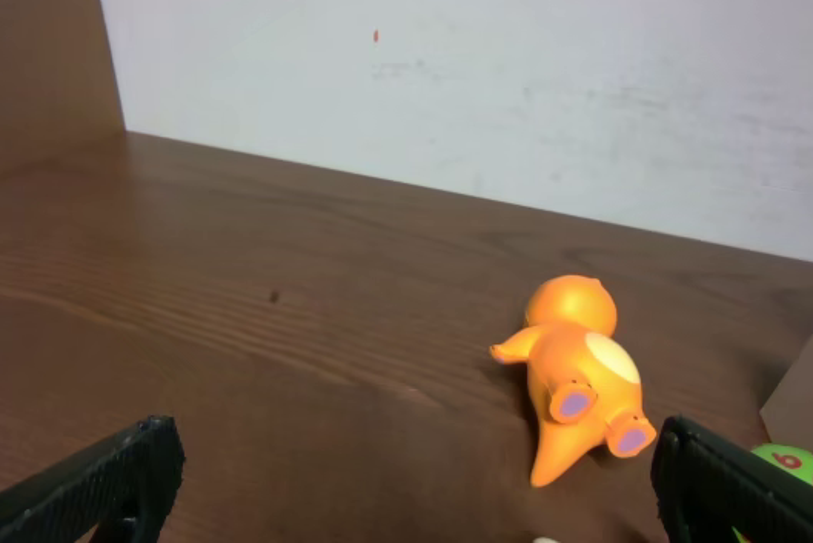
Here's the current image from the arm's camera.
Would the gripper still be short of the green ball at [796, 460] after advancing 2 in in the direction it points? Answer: Yes
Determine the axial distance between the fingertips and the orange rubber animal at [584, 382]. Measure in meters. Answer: I'd say 0.143 m.
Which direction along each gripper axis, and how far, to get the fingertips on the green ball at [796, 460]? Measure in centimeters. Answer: The hand-frame displacement from the fingertips to the green ball at [796, 460] is 18.9 cm to the right, 11.8 cm down and 10.4 cm forward.
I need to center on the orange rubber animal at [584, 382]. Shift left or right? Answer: My answer: right.
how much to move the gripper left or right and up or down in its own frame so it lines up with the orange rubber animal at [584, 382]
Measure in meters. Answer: Move 0.095 m to the right and 0.101 m down.
